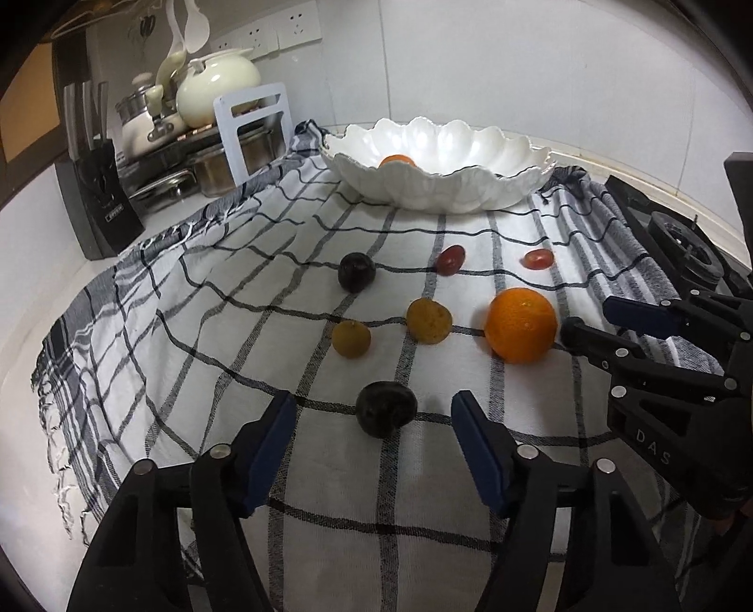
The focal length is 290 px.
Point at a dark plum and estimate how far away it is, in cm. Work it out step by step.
Location: (386, 408)
Edges: (359, 425), (408, 388)
Size in pixels = √((408 - 359)² + (425 - 388)²) = 61 px
Physical size ≈ 2.9 cm
Distance from the camera = focal length × physical size / size in pixels = 290 × 2.9 / 61 = 13.8 cm
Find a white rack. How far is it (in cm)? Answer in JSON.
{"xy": [252, 130], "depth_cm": 37.1}
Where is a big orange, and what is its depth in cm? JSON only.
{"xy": [520, 325], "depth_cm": 14.1}
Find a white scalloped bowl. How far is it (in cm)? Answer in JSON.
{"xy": [471, 189], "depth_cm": 21.8}
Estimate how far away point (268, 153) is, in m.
0.426
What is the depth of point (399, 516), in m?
0.108
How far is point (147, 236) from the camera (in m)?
0.375
